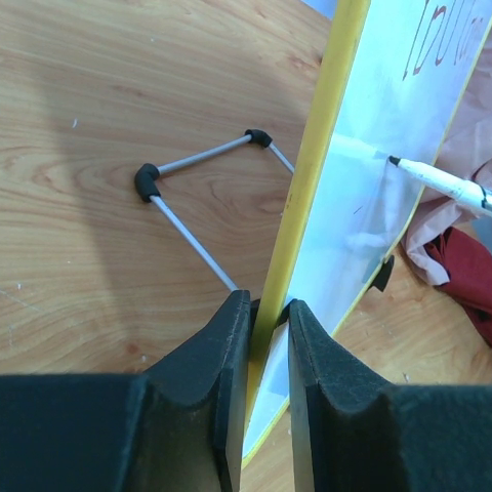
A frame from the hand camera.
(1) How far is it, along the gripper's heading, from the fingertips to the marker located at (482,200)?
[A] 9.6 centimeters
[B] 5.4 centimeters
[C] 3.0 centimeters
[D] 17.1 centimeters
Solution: B
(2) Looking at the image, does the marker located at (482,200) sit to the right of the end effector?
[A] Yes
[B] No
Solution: A
